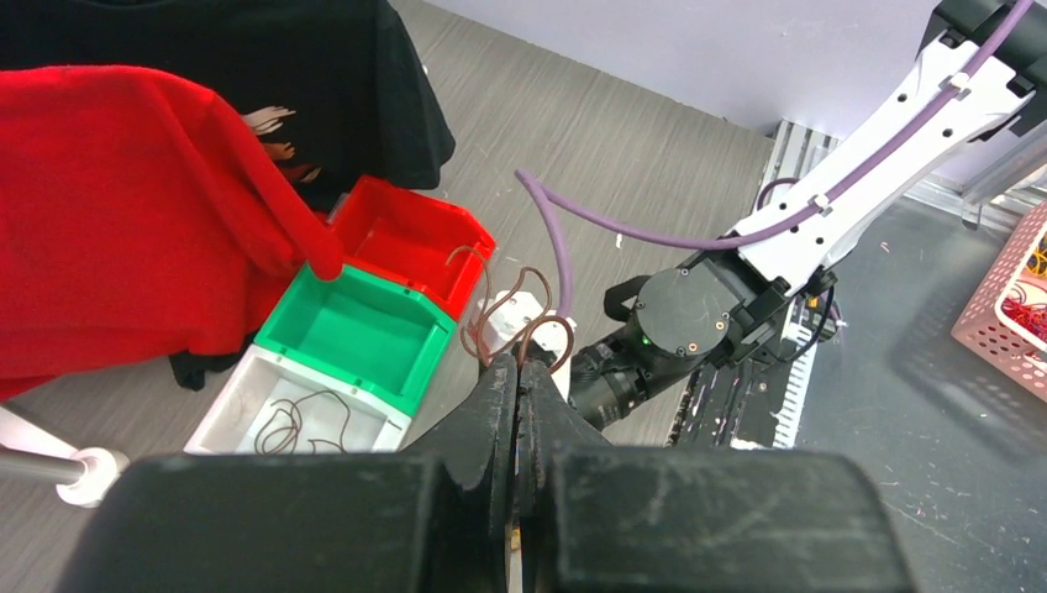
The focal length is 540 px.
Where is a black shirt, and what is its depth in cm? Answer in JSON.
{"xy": [310, 62], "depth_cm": 45.5}
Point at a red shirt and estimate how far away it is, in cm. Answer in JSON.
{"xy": [162, 231], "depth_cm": 39.1}
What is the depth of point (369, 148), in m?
0.56
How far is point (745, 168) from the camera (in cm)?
79.6
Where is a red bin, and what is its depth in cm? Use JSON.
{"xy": [401, 229], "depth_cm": 70.7}
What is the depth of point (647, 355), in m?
0.34
